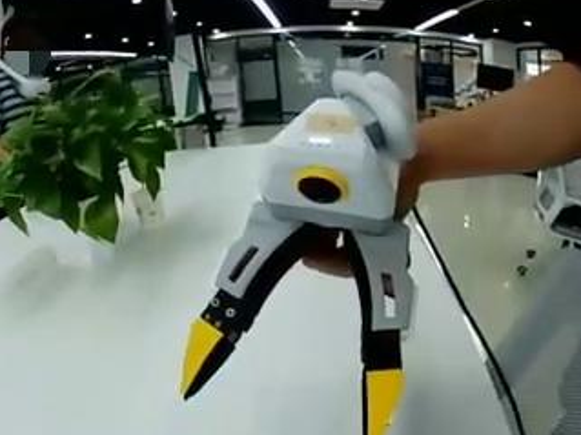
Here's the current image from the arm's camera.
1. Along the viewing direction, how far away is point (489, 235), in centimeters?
277.9
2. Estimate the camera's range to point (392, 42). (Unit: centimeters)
568.7
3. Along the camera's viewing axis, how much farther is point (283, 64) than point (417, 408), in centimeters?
568.3
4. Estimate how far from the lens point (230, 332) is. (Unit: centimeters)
22.2
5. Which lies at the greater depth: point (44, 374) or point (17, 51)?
point (17, 51)
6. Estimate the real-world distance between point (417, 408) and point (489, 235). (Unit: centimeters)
285.9
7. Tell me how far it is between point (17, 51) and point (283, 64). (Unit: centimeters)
523.7
